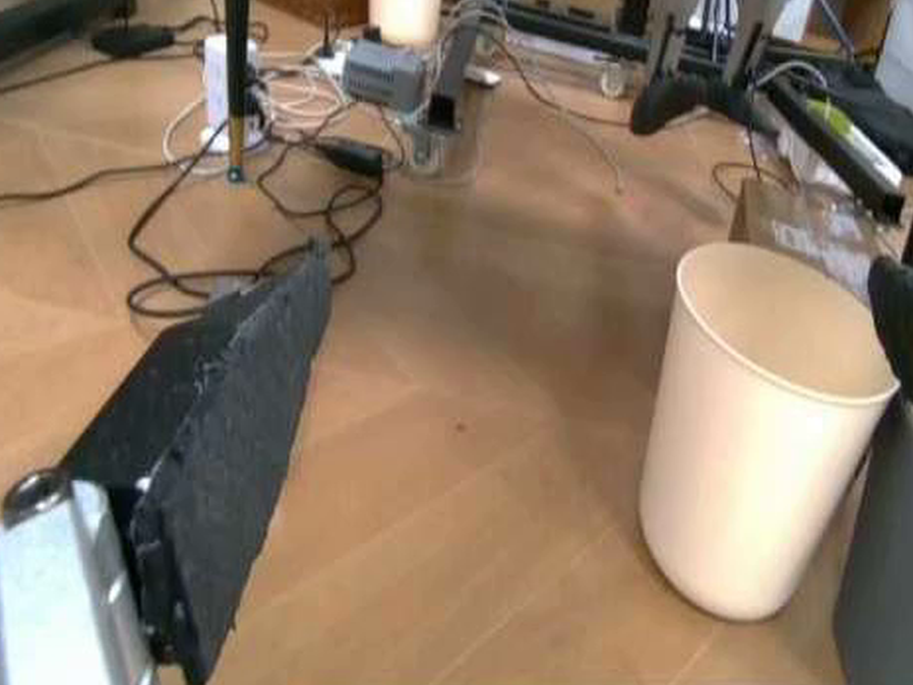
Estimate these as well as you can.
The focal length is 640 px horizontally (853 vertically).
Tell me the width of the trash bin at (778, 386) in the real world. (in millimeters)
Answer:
196
